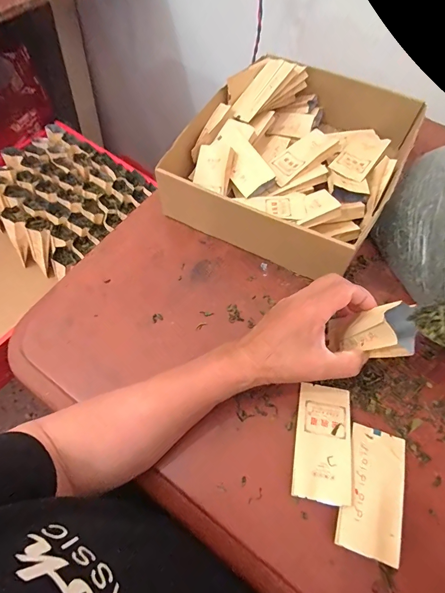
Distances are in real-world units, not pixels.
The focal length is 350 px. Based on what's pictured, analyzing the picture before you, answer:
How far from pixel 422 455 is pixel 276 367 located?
18.5 cm

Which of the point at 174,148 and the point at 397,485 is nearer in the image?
the point at 397,485

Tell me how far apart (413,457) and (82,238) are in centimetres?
55.1

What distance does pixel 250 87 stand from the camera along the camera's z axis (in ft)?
1.731

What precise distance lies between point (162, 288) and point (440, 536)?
37.8 cm

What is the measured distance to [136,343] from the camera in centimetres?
41.4

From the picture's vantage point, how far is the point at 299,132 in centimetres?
54.0

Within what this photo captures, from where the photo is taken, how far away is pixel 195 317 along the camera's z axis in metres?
0.422

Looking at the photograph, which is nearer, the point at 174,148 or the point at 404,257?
the point at 404,257

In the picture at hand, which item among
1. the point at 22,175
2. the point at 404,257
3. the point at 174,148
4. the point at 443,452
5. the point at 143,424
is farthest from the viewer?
the point at 22,175

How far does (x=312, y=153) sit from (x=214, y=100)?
16.6cm

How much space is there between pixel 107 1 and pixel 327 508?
1169mm

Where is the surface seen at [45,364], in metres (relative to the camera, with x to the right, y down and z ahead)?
(-0.209, 0.080, 0.408)

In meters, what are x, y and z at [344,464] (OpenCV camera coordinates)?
(0.116, 0.161, 0.329)

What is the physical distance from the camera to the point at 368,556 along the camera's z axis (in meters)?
0.304

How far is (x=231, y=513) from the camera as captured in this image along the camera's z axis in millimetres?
330

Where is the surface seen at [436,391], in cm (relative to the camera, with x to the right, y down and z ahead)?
(23.3, 10.4, 37.6)

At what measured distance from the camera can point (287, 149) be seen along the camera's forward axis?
1.678ft

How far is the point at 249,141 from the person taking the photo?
48.7cm

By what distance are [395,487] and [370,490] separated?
25 mm

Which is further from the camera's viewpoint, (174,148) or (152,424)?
(174,148)

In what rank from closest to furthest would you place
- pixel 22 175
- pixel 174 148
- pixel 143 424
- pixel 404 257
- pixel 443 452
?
pixel 143 424
pixel 443 452
pixel 404 257
pixel 174 148
pixel 22 175

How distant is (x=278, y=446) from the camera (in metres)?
0.352
